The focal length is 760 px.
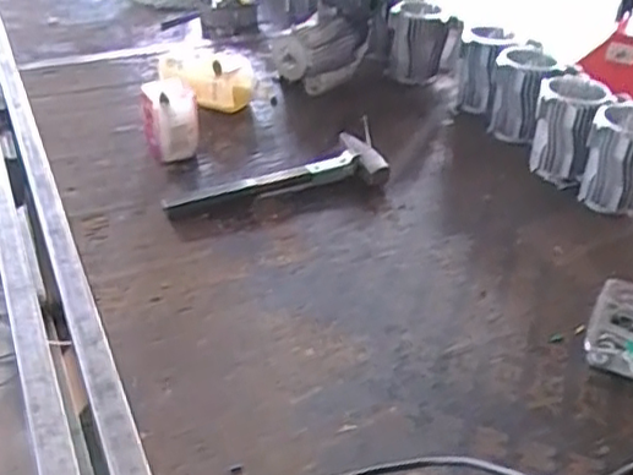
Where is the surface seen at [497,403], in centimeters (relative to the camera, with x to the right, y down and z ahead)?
(19.4, 17.8, 81.4)

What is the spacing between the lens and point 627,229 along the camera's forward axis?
1.060 metres

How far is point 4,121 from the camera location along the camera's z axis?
144.5 cm

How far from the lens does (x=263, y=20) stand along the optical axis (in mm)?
1620

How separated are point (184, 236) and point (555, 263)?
0.497 meters

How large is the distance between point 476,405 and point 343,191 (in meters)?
0.409

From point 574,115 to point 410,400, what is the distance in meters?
0.521

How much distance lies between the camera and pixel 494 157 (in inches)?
47.06

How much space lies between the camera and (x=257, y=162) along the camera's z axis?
46.88 inches

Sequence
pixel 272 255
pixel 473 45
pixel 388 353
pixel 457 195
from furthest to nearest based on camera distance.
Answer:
pixel 473 45 > pixel 457 195 > pixel 272 255 > pixel 388 353

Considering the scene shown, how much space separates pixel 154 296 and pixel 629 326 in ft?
1.873

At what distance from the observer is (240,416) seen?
79.8cm

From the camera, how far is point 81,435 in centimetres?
141.6

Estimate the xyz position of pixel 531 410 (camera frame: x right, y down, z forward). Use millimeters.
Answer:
(230, 185, 813)

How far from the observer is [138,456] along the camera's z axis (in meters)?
0.745

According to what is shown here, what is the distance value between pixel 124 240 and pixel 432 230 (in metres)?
0.429

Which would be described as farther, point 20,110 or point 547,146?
point 20,110

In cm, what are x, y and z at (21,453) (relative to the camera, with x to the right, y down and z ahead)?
(-64.1, 47.0, 163.7)

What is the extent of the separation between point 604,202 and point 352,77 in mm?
514

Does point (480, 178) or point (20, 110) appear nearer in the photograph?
point (480, 178)

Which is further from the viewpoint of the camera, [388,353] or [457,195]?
[457,195]

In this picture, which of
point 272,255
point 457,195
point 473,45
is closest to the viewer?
point 272,255

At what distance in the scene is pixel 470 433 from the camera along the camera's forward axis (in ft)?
2.566
